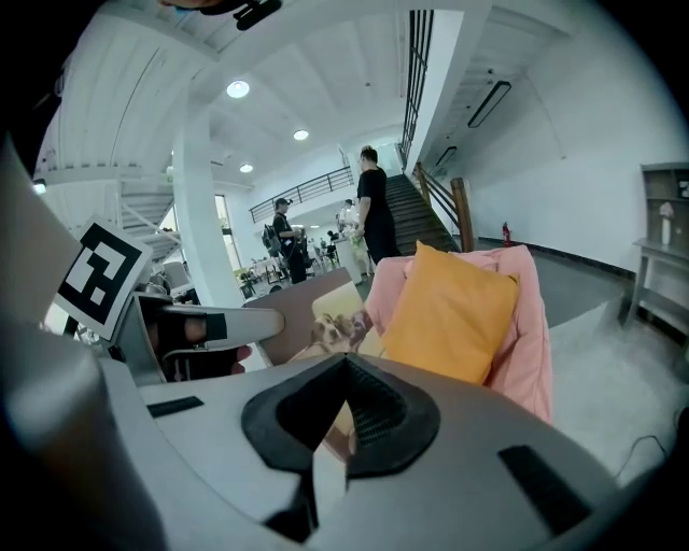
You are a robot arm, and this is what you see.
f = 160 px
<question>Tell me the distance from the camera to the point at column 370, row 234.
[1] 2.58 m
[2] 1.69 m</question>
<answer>2</answer>
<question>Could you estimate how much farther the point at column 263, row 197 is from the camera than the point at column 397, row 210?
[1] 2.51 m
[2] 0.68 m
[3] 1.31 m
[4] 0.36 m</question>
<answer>1</answer>
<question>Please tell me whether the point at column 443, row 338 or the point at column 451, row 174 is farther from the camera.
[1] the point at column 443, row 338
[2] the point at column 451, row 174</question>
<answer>2</answer>
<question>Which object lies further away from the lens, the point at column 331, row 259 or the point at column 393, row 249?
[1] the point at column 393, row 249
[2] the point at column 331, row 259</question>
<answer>2</answer>
